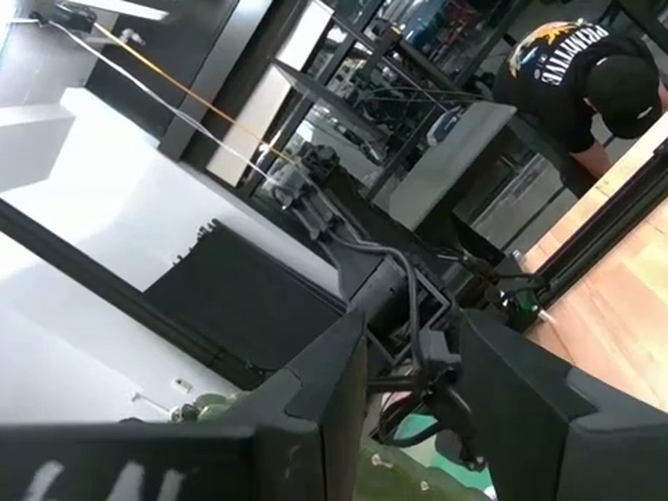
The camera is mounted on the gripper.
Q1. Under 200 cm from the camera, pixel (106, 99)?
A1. no

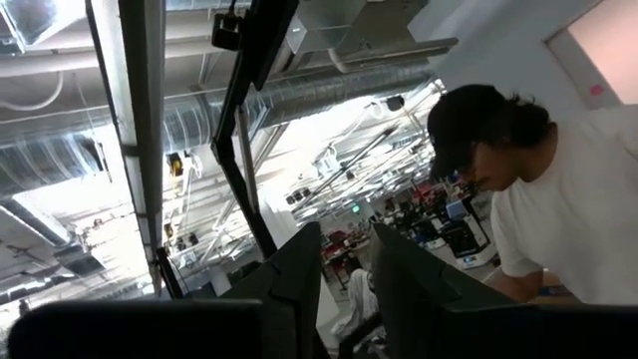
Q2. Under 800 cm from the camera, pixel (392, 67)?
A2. yes

